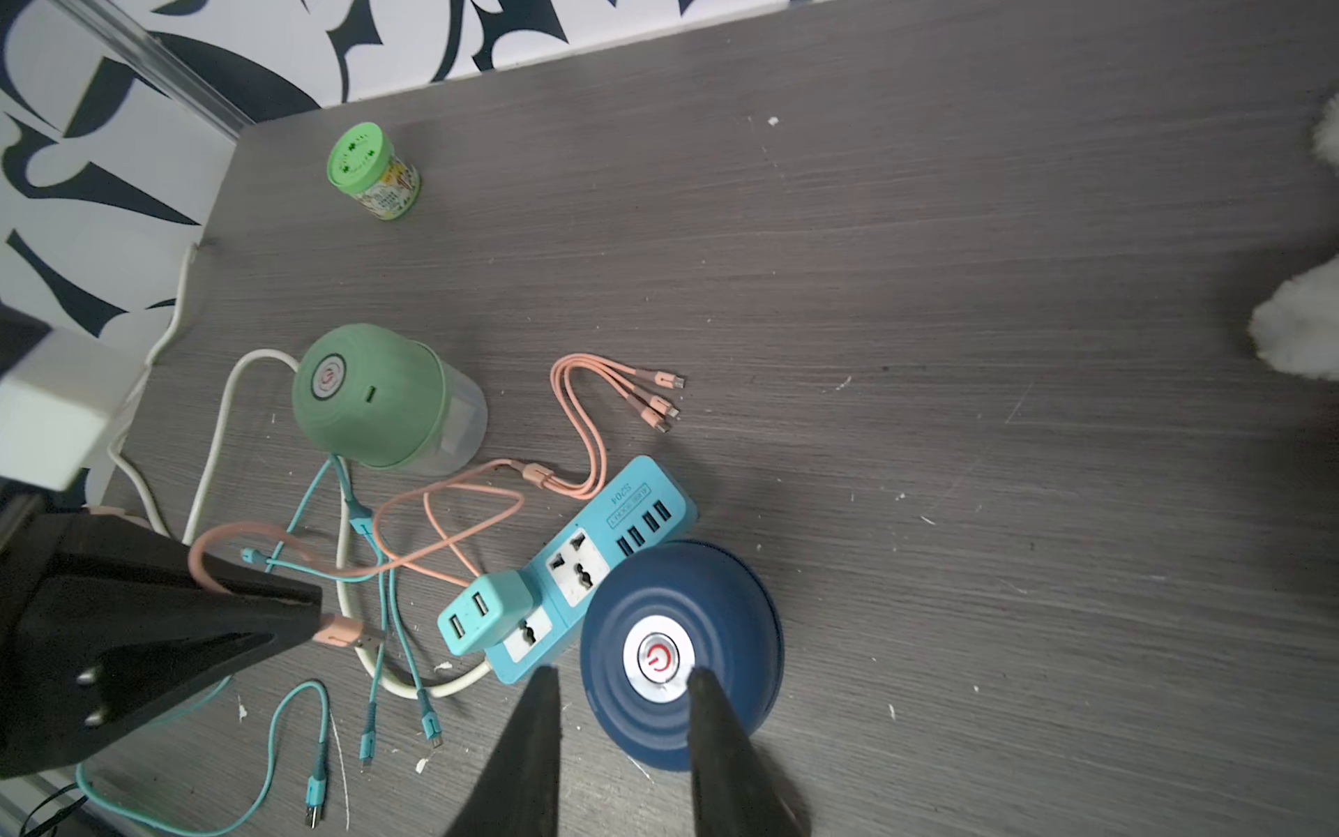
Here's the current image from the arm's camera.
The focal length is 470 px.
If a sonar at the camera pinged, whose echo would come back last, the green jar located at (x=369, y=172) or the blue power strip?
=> the green jar
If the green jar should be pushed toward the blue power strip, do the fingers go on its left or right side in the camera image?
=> left
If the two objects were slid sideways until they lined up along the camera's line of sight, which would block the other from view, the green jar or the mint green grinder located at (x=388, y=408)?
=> the mint green grinder
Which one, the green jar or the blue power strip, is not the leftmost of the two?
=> the blue power strip
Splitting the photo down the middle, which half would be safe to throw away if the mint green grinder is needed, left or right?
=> right
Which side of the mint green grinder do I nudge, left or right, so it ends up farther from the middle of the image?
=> right
